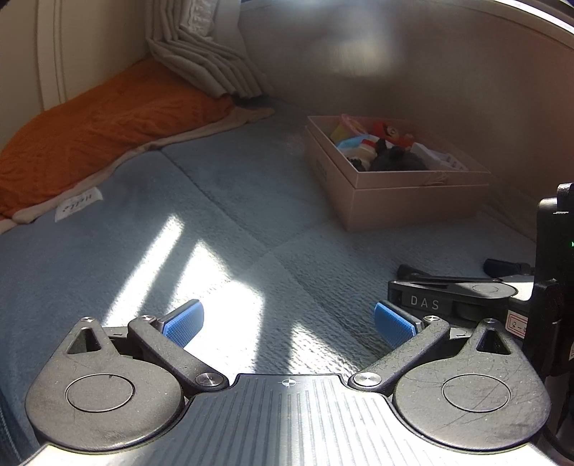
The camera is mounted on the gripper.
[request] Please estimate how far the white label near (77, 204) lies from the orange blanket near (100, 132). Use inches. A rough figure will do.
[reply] 6 inches
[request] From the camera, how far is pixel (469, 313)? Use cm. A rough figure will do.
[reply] 12 centimeters
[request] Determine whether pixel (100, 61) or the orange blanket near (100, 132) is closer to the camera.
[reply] the orange blanket near (100, 132)
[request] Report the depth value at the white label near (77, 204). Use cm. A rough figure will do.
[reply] 31 centimeters
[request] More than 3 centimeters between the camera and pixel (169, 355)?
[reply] yes
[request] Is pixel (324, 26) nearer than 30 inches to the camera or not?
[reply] yes
